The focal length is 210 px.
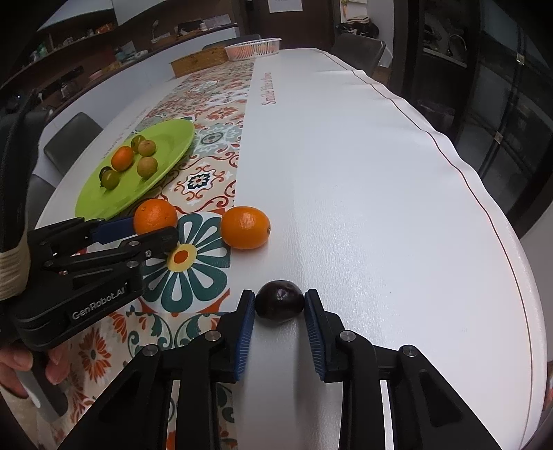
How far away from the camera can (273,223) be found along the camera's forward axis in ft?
0.55

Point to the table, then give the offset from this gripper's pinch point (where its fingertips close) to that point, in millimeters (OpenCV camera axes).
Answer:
(380, 172), offset (99, -101, 59)

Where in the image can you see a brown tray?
(198, 64)

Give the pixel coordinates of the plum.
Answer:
[279, 302]

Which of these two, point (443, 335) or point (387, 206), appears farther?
point (387, 206)

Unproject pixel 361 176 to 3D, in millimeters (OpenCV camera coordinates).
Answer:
(78, -59, 187)

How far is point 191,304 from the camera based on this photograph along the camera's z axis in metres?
0.14

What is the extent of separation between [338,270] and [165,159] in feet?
0.81

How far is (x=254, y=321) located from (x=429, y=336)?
4.67 inches

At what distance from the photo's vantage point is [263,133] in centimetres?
24.6

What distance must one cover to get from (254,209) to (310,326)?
85 mm

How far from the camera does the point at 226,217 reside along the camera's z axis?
0.14 metres

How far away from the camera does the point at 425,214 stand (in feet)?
0.51

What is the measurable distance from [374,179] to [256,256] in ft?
0.43

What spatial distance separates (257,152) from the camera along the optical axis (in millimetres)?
224

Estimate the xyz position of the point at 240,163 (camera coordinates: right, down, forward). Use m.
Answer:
(-0.042, -0.080, 0.216)

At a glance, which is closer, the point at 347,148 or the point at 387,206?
the point at 387,206

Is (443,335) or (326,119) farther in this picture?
(326,119)

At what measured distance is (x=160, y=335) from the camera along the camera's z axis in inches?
4.95

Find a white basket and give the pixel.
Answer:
(254, 48)

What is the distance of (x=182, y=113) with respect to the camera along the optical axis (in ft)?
1.14
